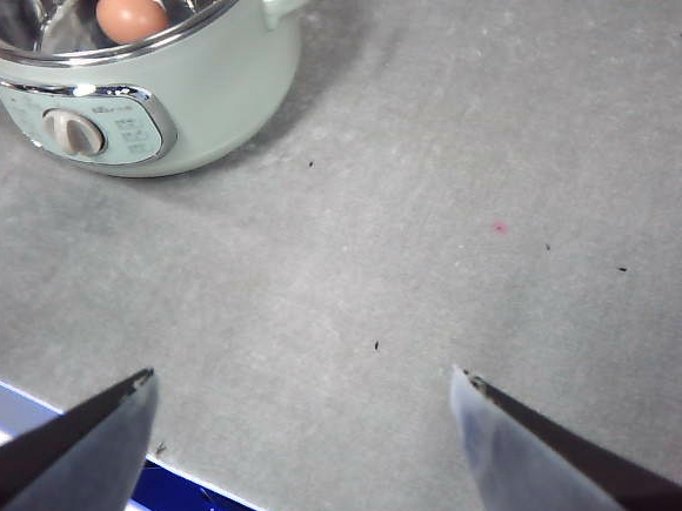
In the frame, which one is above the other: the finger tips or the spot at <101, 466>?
The finger tips.
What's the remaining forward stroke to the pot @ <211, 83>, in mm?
280 mm.
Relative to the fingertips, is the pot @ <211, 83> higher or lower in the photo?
Higher.
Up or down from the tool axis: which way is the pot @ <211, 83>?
Up.
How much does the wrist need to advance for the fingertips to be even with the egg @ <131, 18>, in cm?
35.8 cm.
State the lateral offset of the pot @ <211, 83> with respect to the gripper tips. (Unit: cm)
Left 7.1 cm.
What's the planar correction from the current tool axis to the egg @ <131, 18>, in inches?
Left 5.7 in; up 4.4 in.
